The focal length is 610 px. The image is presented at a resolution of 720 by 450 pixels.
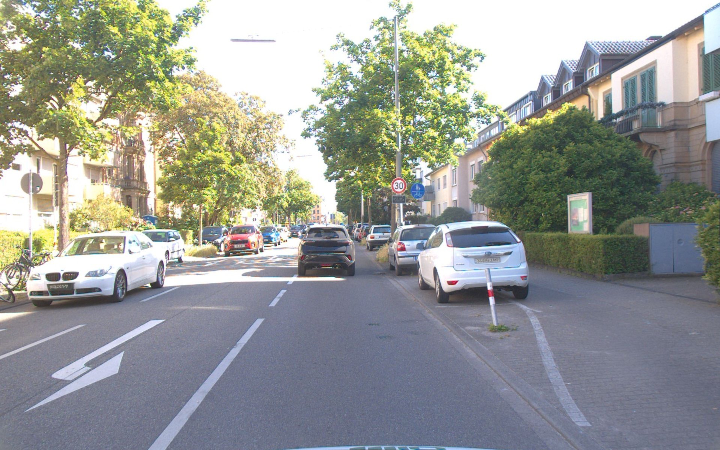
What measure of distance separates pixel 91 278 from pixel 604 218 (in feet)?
49.9

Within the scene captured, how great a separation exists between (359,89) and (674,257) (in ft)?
50.2

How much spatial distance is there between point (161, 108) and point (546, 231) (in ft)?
44.0

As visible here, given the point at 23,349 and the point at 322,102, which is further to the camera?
the point at 322,102

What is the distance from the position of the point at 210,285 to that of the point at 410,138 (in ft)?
41.4

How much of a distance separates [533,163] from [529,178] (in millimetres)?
488

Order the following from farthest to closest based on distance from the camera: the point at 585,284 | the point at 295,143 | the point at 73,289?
1. the point at 295,143
2. the point at 585,284
3. the point at 73,289

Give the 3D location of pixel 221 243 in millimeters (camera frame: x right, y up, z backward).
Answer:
(-9254, -1342, -38678)

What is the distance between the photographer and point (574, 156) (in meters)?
19.7

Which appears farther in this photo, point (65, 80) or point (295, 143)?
point (295, 143)

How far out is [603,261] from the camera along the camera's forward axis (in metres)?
14.5

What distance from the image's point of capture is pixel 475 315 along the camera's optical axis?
9.76m

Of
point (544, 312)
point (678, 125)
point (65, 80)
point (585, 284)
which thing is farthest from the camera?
point (678, 125)

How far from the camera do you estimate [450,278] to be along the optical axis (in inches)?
441

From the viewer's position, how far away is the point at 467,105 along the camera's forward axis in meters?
23.6

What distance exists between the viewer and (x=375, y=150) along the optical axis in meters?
25.2

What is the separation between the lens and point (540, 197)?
19.6 m

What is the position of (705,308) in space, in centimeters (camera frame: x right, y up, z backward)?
(518, -126, -924)

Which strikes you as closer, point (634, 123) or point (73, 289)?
point (73, 289)

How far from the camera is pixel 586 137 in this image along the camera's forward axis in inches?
798

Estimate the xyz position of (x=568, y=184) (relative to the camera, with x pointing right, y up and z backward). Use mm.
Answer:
(6517, 1141, -19507)

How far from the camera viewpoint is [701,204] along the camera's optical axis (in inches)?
712

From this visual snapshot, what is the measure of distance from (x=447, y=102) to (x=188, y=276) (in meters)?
11.8
